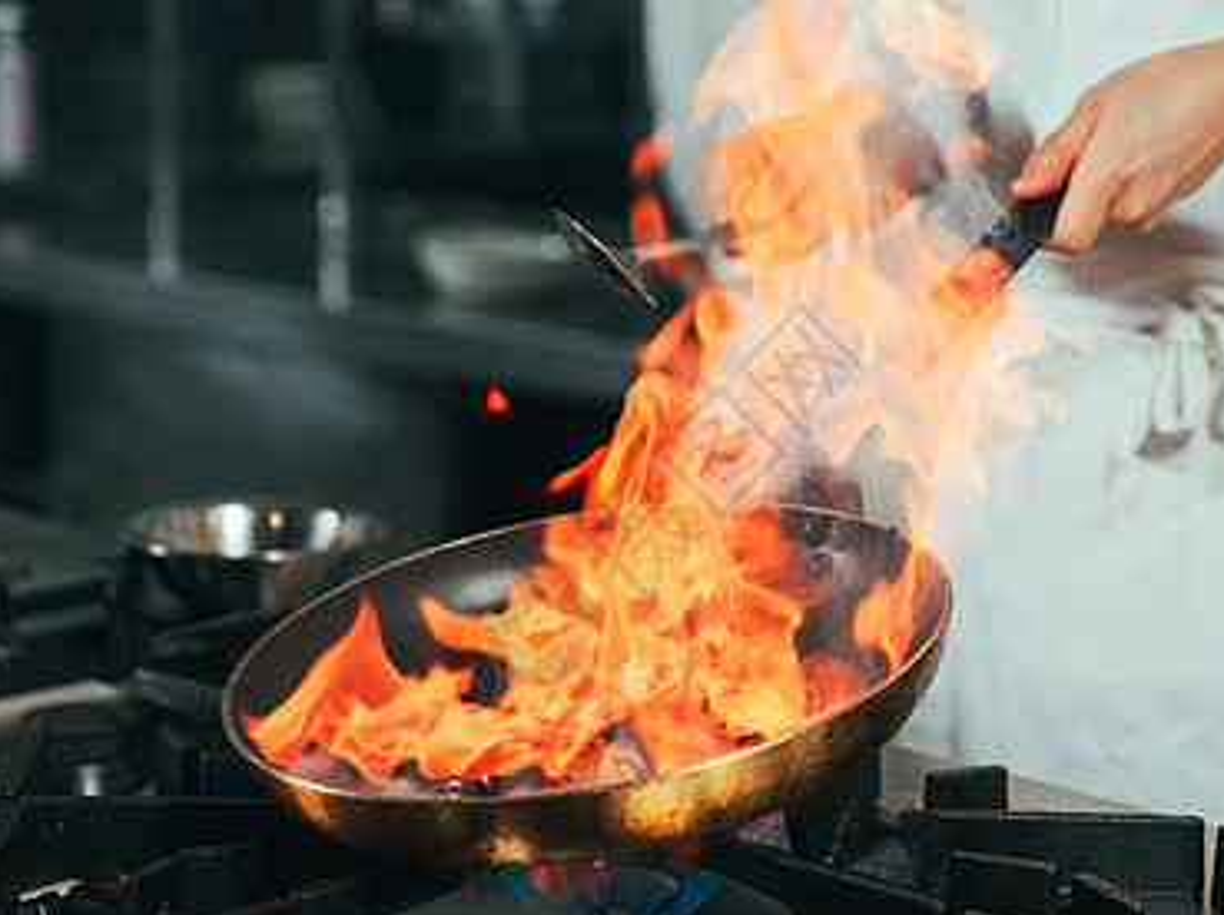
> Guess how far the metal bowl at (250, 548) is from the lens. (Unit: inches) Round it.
Somewhere near 60 in.
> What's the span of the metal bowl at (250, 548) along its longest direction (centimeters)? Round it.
Maybe 14 cm.
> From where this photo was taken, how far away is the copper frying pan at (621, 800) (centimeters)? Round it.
105 cm from the camera.
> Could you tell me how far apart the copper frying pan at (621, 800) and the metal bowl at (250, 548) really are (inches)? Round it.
20 in
